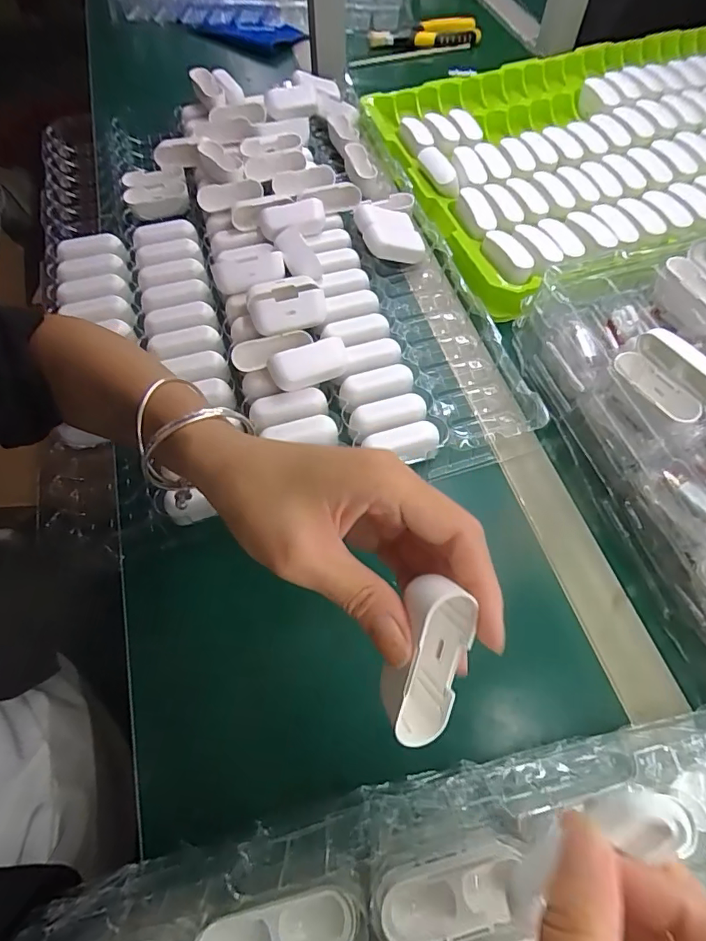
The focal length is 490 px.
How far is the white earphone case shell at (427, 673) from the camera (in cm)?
19.6
